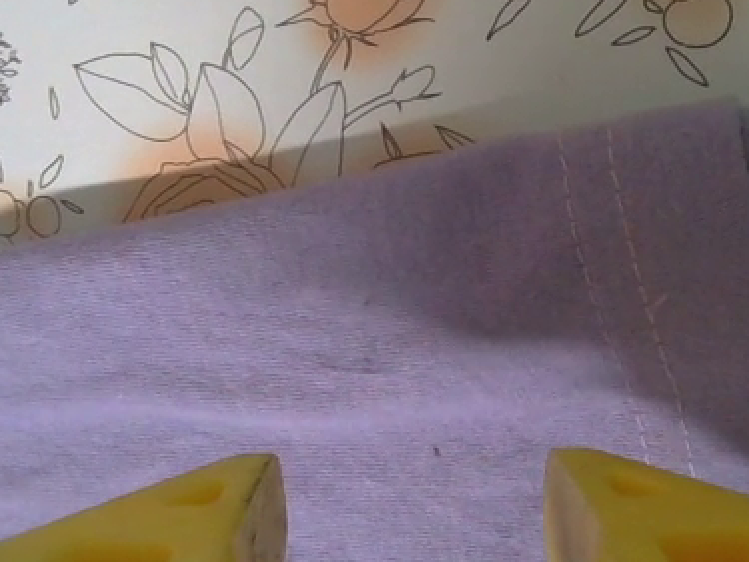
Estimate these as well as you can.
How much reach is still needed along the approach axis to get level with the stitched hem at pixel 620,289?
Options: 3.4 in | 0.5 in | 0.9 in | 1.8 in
0.9 in
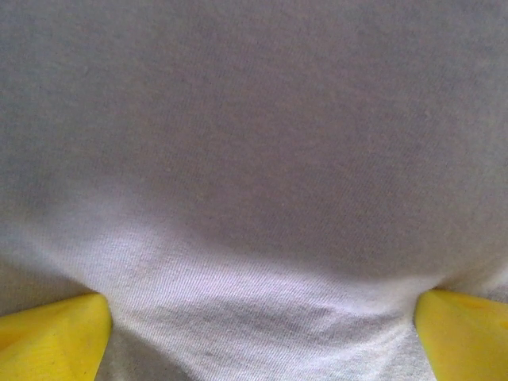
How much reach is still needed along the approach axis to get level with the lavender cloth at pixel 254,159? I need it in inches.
0.4 in
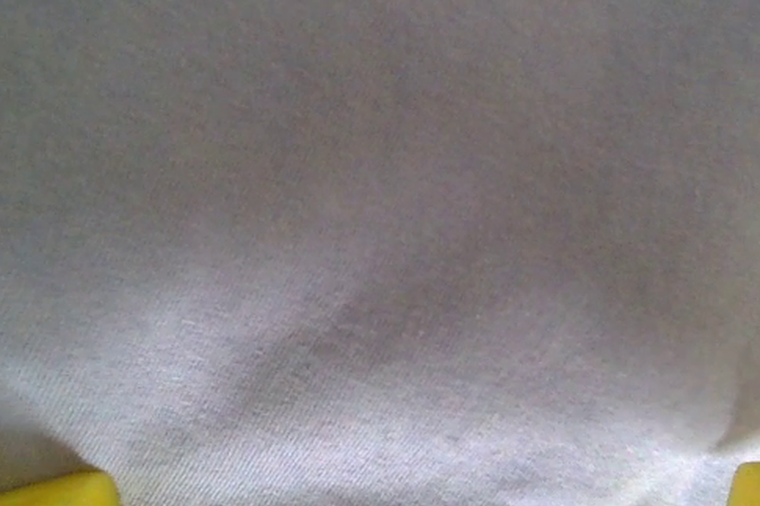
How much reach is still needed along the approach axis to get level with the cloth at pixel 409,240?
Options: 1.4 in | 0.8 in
0.8 in
